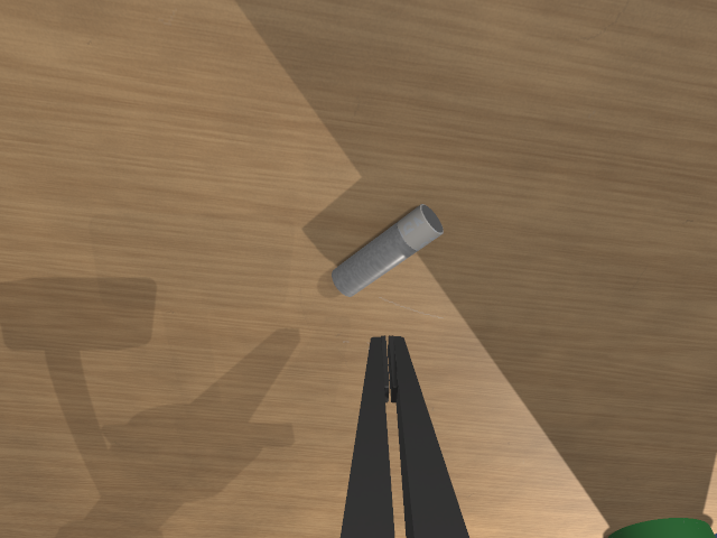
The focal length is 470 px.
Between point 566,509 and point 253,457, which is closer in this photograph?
point 253,457

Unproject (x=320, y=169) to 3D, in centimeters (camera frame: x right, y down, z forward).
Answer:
(-1.4, -3.7, 17.5)

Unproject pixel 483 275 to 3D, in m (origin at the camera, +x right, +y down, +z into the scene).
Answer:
(0.057, 0.003, 0.211)

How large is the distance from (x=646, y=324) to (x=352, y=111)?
0.18 metres

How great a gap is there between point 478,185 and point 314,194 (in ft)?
0.21

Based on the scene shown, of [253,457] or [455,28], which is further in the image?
[253,457]

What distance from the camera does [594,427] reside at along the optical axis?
30.4 centimetres

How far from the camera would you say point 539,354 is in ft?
0.82

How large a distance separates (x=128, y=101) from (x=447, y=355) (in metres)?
0.19

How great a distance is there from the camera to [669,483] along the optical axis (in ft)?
1.19

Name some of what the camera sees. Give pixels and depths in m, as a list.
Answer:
- battery [388,250]: 0.184 m

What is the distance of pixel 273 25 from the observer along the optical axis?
0.463ft

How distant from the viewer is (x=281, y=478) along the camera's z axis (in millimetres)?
355

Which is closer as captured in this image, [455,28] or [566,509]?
[455,28]

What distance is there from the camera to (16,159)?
0.17 m

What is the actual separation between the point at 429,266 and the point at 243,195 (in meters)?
0.09

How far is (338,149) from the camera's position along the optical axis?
169 mm

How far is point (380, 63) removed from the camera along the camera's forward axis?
0.15 metres
